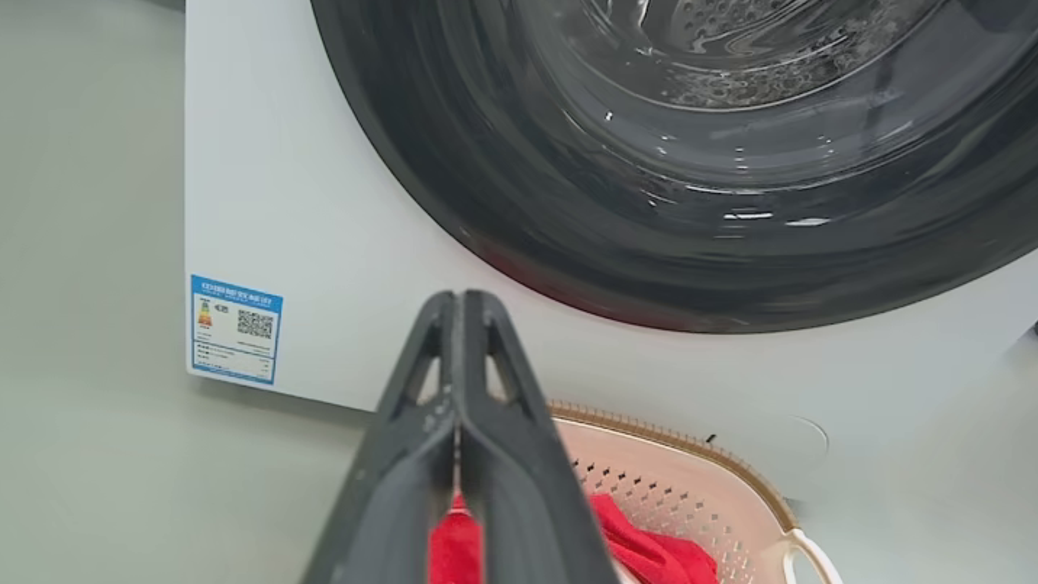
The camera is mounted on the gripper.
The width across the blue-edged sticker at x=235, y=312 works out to 7 centimetres.
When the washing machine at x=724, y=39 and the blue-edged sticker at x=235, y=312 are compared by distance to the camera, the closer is the washing machine.
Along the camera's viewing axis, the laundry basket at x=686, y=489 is 53 centimetres out.
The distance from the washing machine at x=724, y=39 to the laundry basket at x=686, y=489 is 32 centimetres.
